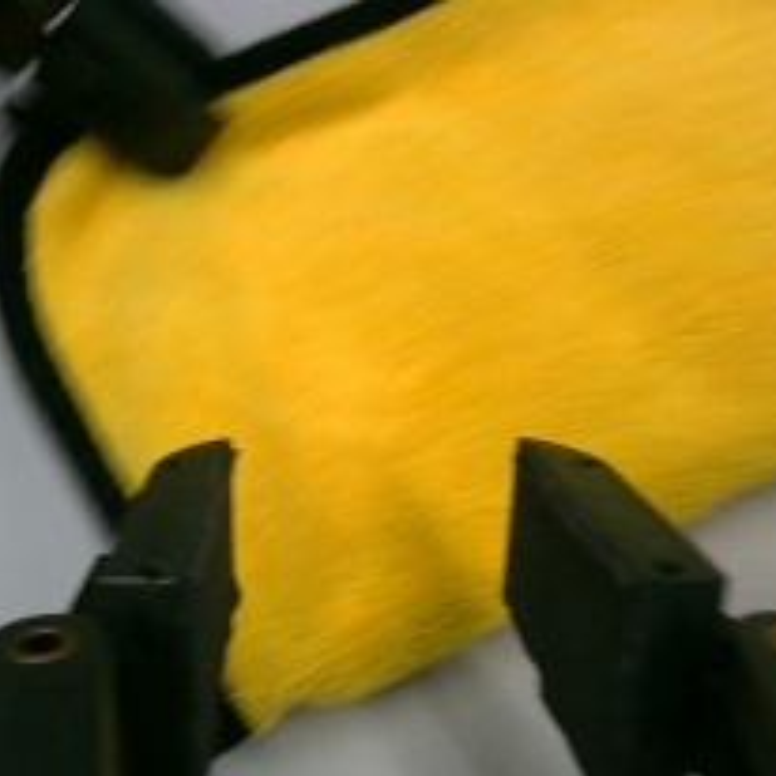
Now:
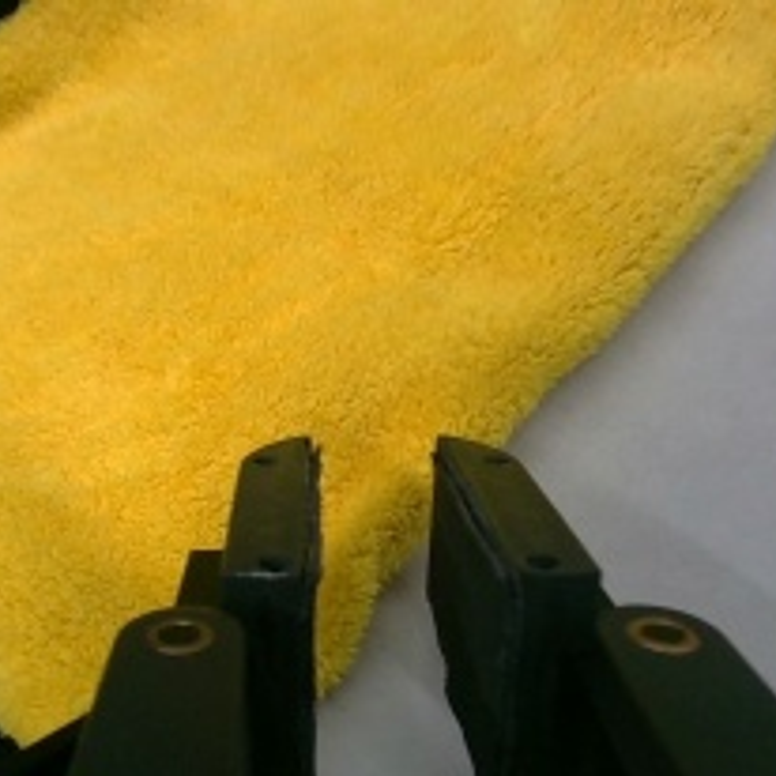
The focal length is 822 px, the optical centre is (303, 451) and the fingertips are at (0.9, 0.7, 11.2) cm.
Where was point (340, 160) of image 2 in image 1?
[617, 235]
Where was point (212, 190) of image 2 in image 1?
[496, 226]
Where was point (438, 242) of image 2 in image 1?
[676, 334]
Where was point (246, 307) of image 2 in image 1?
[492, 336]
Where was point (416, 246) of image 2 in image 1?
[654, 331]
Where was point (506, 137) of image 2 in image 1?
out of view
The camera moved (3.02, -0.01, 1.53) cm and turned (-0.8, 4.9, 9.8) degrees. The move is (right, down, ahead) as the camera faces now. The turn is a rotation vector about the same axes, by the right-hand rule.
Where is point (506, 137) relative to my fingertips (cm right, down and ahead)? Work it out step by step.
Same point in image 1: out of view, so can't triangulate
Estimated depth: about 15.1 cm
Right of the camera = (x - centre x) * depth / focal length = (506 - 303) * 15.1 / 822 = 3.7 cm
Down from the camera = (y - centre y) * depth / focal length = (137 - 451) * 15.1 / 822 = -5.8 cm
From the fingertips = (right, down, depth) - fingertips = (3.7, -5.8, 15.1) - (0.9, 0.7, 11.2) = (2.8, -6.5, 3.9) cm
Would closing now pinch that exact spot? no
